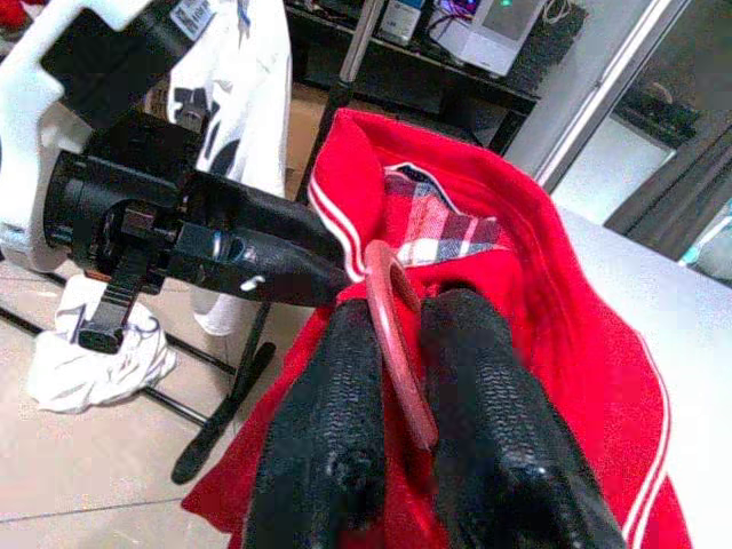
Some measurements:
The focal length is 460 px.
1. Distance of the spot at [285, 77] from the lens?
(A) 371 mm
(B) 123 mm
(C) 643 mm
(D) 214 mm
C
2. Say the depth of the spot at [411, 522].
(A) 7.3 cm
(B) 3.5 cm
A
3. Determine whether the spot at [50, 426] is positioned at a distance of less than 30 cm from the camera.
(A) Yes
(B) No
B
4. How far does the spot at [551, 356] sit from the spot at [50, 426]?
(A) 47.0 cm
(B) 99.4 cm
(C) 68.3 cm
B
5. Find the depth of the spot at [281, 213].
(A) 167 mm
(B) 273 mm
A
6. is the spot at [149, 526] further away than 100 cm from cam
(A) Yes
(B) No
B
